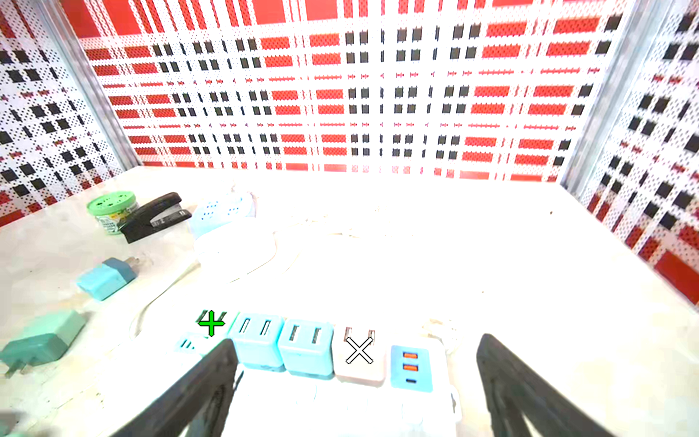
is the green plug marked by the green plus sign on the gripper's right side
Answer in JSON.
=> {"estimate": false}
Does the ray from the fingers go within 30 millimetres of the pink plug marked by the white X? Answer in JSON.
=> {"estimate": false}
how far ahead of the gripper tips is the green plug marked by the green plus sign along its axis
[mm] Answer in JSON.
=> {"estimate_mm": 82}
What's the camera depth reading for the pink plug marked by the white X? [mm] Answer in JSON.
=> {"estimate_mm": 178}
